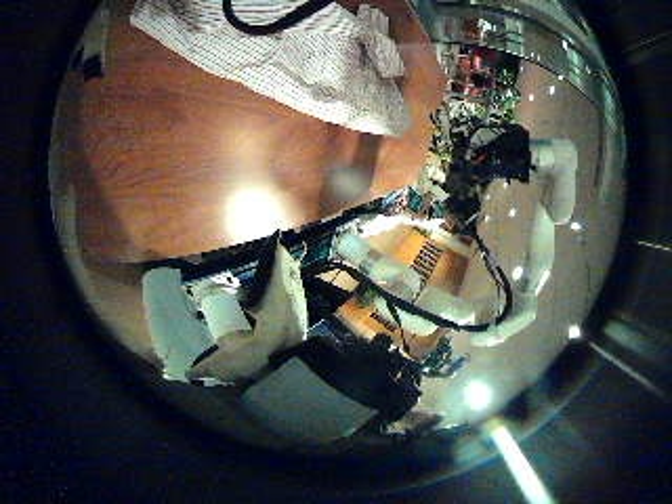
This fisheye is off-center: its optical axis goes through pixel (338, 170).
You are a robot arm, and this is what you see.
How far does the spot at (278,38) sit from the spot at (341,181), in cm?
The distance is about 28.7 cm.
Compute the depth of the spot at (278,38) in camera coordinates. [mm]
Approximately 143 mm.
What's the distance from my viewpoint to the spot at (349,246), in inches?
It's 20.4 in away.
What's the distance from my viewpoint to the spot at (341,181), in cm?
It's about 35.5 cm away.
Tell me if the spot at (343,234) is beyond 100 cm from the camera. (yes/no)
no
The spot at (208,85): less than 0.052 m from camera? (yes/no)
no
